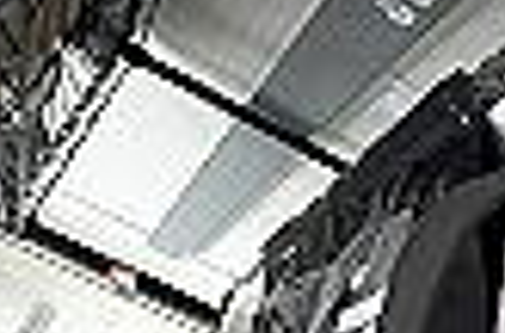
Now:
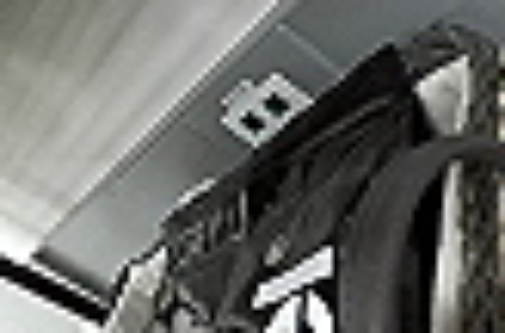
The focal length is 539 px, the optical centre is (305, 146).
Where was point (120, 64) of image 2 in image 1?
out of view
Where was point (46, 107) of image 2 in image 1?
out of view
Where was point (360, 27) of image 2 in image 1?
out of view
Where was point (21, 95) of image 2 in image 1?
out of view
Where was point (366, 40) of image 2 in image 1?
out of view
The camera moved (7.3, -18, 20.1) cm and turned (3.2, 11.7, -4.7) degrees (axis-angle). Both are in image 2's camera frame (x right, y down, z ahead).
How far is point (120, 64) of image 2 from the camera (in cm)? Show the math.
Match in image 1: out of view, so can't triangulate
Depth ≈ 43.3 cm
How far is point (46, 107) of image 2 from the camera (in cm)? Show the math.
Match in image 1: out of view, so can't triangulate
Depth ≈ 50.6 cm
